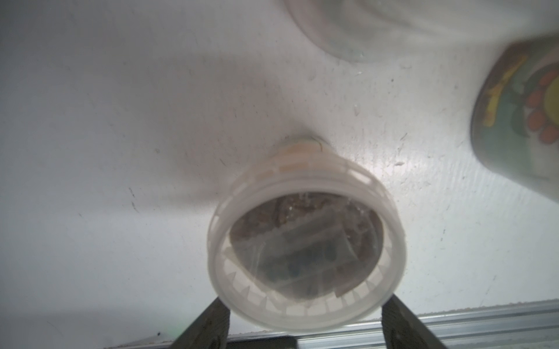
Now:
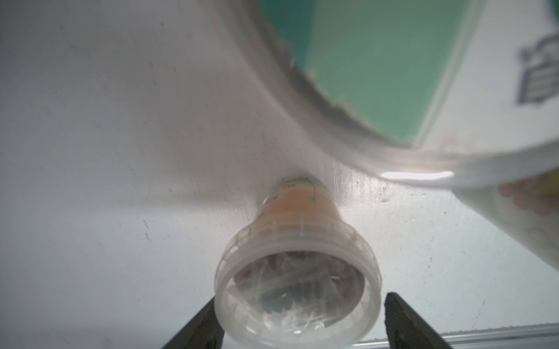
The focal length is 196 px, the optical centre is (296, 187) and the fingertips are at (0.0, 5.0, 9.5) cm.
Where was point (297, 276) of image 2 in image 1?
[305, 235]
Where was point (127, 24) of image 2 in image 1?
out of view
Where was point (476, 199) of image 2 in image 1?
[503, 157]
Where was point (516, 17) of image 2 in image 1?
out of view
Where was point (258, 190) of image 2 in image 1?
[258, 150]
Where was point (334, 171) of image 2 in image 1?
[345, 128]
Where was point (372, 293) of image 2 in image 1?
[393, 252]
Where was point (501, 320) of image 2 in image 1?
[510, 296]
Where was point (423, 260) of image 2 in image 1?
[436, 232]
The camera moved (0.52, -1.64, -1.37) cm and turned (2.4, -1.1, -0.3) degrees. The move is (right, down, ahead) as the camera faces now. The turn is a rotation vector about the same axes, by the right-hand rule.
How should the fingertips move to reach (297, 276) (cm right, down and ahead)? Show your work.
Match in image 1: (305, 235)
Lens distortion: small, but non-square pixels can throw off triangulation
Depth by eye ≈ 8.0 cm
Right of the camera ≈ 0.0 cm
Down from the camera ≈ 3.4 cm
Offset = (right, down, depth) - fingertips = (0.0, 3.4, 8.0) - (0.0, 5.0, 9.5) = (0.0, -1.6, -1.5) cm
If I closed now, would that point be between the fingertips? no
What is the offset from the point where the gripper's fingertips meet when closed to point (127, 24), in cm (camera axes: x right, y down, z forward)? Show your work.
Match in image 1: out of view, so can't triangulate
Depth by eye ≈ 9.0 cm
Right of the camera ≈ -7.8 cm
Down from the camera ≈ -7.0 cm
Offset = (right, down, depth) - fingertips = (-7.8, -7.0, 9.0) - (0.0, 5.0, 9.5) = (-7.8, -12.0, -0.5) cm
If I closed now, would that point be between the fingertips? no
